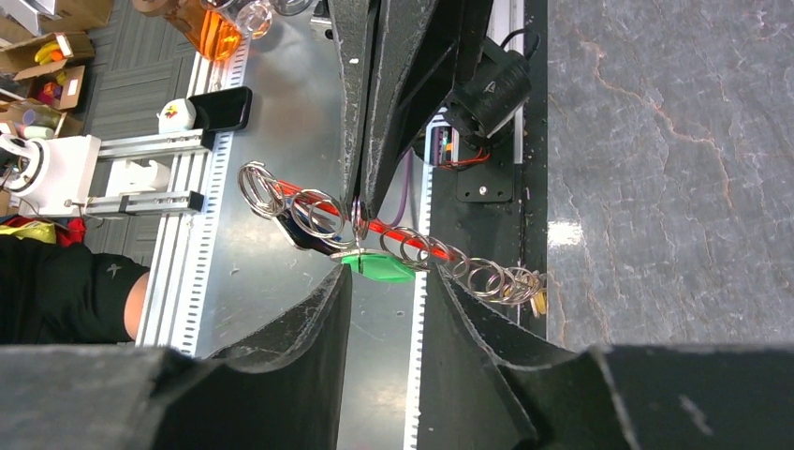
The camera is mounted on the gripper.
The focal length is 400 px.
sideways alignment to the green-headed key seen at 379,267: 0.4 cm left
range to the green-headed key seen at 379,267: 17.0 cm
